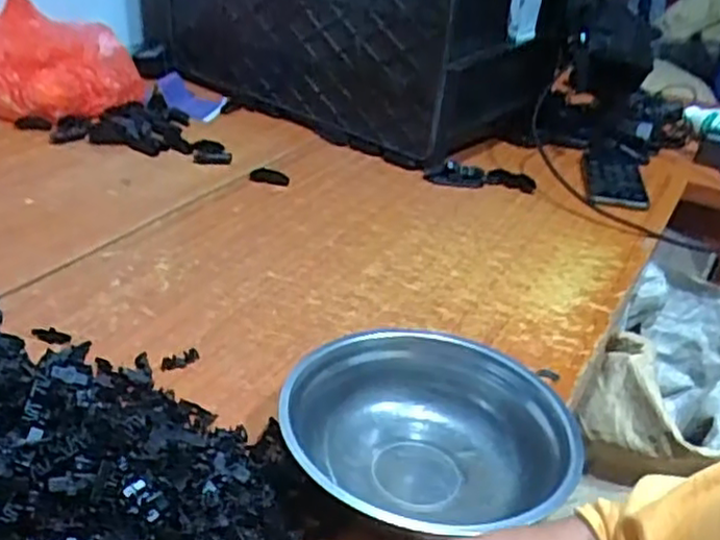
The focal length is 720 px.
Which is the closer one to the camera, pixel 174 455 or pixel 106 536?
pixel 106 536

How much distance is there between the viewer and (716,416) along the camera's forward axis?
86.5 centimetres

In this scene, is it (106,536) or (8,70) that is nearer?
(106,536)

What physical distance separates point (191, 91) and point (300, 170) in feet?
1.330

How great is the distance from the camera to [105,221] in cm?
84.0

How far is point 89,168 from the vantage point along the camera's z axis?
3.133ft

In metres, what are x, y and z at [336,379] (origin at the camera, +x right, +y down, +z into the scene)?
(-0.019, 0.088, 0.569)

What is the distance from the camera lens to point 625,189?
112.9 centimetres

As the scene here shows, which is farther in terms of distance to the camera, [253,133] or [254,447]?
[253,133]

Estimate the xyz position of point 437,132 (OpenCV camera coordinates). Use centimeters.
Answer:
(11.3, -20.3, 110.7)

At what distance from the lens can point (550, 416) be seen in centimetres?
51.9

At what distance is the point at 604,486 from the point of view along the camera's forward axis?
0.810 m

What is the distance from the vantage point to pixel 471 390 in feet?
1.869

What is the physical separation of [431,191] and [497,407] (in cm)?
55.1

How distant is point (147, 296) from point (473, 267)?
368 mm

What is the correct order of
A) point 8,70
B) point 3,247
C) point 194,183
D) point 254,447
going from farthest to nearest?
point 8,70 > point 194,183 > point 3,247 > point 254,447

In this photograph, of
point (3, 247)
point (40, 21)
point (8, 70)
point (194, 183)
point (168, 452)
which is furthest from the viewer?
point (40, 21)

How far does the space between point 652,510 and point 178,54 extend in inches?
50.19

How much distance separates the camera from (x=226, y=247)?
819 millimetres

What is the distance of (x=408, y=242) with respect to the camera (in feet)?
2.885

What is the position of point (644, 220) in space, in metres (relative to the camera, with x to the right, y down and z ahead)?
(0.393, -0.067, 1.048)

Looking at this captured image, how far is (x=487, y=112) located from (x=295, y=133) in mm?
312

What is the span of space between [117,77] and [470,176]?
2.001ft
